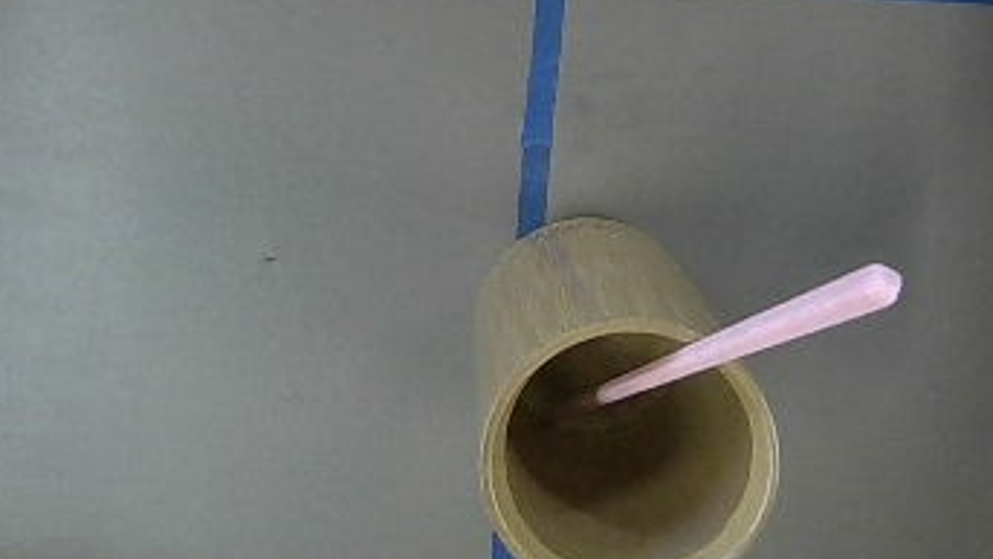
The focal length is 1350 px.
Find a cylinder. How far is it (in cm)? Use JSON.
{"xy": [635, 499], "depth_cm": 42.5}
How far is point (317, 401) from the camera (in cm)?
49.5
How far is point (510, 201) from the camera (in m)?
0.479
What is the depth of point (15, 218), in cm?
48.0
